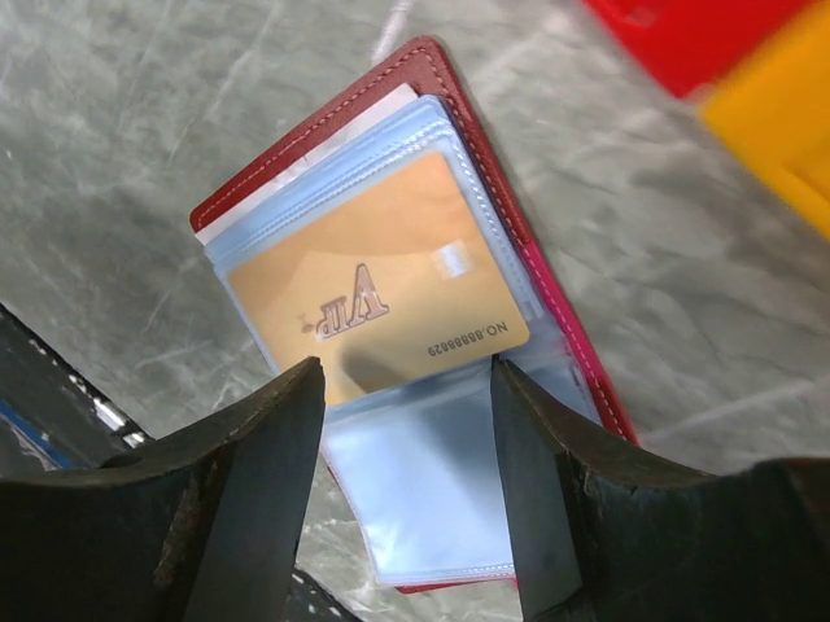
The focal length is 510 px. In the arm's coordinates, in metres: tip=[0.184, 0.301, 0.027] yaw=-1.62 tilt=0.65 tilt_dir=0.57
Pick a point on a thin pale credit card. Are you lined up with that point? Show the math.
Thin pale credit card: pixel (391, 290)
Where the gripper would land if lowered vertically: (407, 370)
Error right in the image ~ -0.005 m
Error up in the image ~ 0.024 m
Image right, in the arm's axes = (cos(yaw), sin(yaw)) = (cos(-1.62), sin(-1.62)) = (-0.049, -0.999)
Image up, in the arm's axes = (-sin(yaw), cos(yaw)) = (0.999, -0.049)
Move = error right * image right + error up * image up = -0.005 * (-0.049, -0.999) + 0.024 * (0.999, -0.049) = (0.024, 0.004) m
New position = tip + move = (0.184, 0.301) + (0.024, 0.004) = (0.208, 0.305) m
Length of the move = sqrt(0.024**2 + 0.004**2) = 0.024 m
Lined up (within 0.02 m)? 0.024 >= 0.02, so no
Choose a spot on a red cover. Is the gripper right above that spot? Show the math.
Red cover: pixel (687, 42)
Where the gripper would land if lowered vertically: (407, 370)
Error right in the image ~ 0.060 m
Error up in the image ~ 0.080 m
Image right, in the arm's axes = (cos(yaw), sin(yaw)) = (cos(-1.62), sin(-1.62)) = (-0.049, -0.999)
Image up, in the arm's axes = (-sin(yaw), cos(yaw)) = (0.999, -0.049)
Move = error right * image right + error up * image up = 0.060 * (-0.049, -0.999) + 0.080 * (0.999, -0.049) = (0.077, -0.064) m
New position = tip + move = (0.184, 0.301) + (0.077, -0.064) = (0.261, 0.237) m
Length of the move = sqrt(0.077**2 + (-0.064)**2) = 0.100 m
Lined up (within 0.02 m)? 0.100 >= 0.02, so no
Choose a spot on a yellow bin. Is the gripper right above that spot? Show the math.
Yellow bin: pixel (768, 109)
Where the gripper would land if lowered vertically: (407, 370)
Error right in the image ~ 0.073 m
Error up in the image ~ 0.071 m
Image right, in the arm's axes = (cos(yaw), sin(yaw)) = (cos(-1.62), sin(-1.62)) = (-0.049, -0.999)
Image up, in the arm's axes = (-sin(yaw), cos(yaw)) = (0.999, -0.049)
Move = error right * image right + error up * image up = 0.073 * (-0.049, -0.999) + 0.071 * (0.999, -0.049) = (0.067, -0.076) m
New position = tip + move = (0.184, 0.301) + (0.067, -0.076) = (0.251, 0.225) m
Length of the move = sqrt(0.067**2 + (-0.076)**2) = 0.101 m
Lined up (within 0.02 m)? 0.101 >= 0.02, so no
